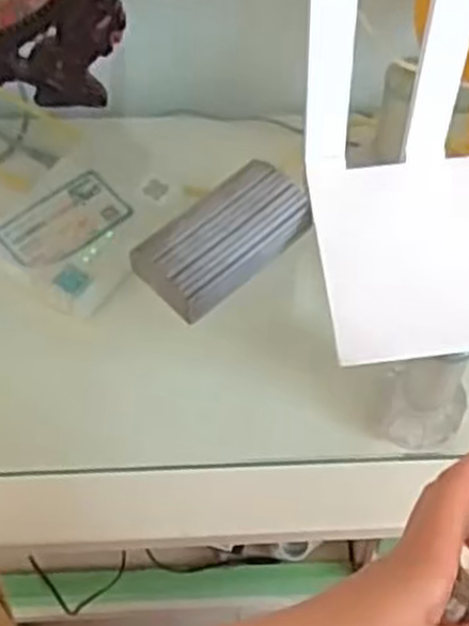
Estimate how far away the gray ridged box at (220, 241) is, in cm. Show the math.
Edges: (155, 293), (296, 182)
Actual span ≈ 11.3 cm
Span in the image = √((296 − 155)² + (293 − 182)²) = 179 px
Focal length ≈ 830 px
Distance = focal length × actual span ÷ span in the image = 830 × 11.3 ÷ 179 = 52.4 cm
